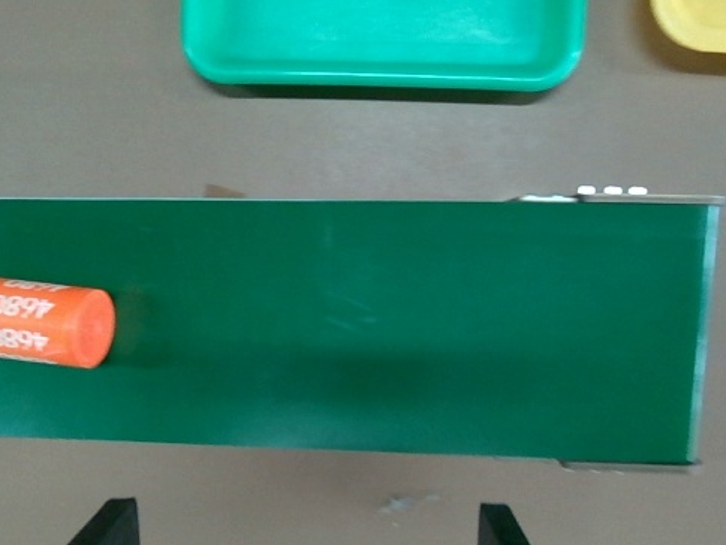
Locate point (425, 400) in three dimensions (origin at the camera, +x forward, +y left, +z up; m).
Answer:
(0.336, -0.037, -0.075)

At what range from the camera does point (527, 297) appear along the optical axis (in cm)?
33.1

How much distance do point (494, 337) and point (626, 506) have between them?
0.188m

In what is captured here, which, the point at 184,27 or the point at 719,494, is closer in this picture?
the point at 184,27

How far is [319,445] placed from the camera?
33.9 centimetres

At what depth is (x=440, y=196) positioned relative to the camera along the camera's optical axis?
15.77 inches

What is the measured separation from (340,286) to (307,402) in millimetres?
71

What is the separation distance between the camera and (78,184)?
0.414 metres

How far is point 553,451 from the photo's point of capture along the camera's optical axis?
1.098 feet

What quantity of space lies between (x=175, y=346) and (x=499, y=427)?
7.76 inches

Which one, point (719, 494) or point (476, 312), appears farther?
point (719, 494)

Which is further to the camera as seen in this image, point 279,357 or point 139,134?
point 139,134

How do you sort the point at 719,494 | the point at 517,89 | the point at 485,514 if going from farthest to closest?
the point at 719,494
the point at 517,89
the point at 485,514

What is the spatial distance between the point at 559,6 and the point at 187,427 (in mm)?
349

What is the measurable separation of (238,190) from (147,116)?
0.083 metres

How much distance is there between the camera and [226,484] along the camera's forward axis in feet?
1.385

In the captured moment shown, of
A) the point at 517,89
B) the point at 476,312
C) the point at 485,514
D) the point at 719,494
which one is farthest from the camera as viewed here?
the point at 719,494

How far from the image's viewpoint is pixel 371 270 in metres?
0.335

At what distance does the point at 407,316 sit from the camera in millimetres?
335

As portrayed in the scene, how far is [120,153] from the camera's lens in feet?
1.348

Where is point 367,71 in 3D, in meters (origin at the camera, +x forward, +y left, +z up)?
(0.376, -0.003, 0.128)

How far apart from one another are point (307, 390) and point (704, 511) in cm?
30.1

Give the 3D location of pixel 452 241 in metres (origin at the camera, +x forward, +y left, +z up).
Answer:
(0.332, -0.051, 0.017)
